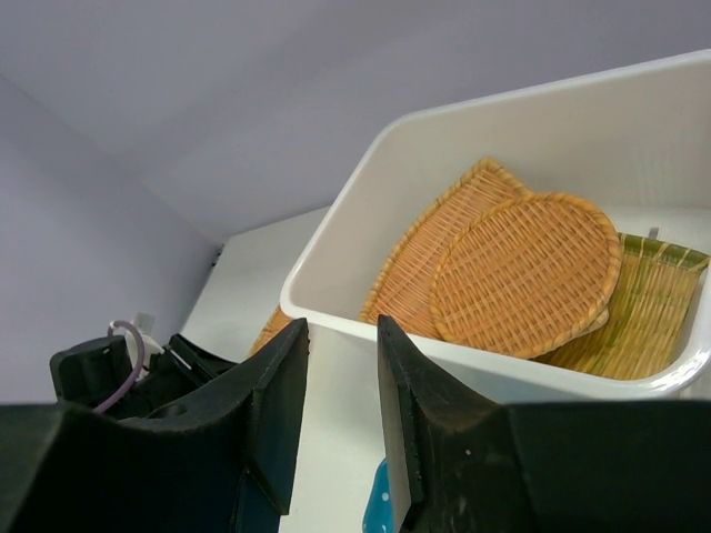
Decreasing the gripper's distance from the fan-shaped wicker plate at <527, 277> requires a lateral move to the right.
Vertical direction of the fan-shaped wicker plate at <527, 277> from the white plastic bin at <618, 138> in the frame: down
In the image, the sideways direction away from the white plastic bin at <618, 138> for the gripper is left.
